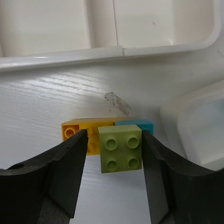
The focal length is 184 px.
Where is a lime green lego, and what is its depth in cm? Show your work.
Pixel: (120, 148)
Endpoints: (119, 125), (122, 171)
Size in the image = √((122 - 119)² + (171 - 125)²) = 46 px
Physical size ≈ 3.3 cm
Distance from the camera = focal length × physical size / size in the image = 184 × 3.3 / 46 = 13.2 cm
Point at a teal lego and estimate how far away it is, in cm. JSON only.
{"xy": [146, 126], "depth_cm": 15.5}
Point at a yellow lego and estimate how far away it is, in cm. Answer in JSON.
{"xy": [92, 139], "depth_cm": 16.0}
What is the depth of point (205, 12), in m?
0.129
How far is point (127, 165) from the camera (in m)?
0.130
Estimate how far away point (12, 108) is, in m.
0.180
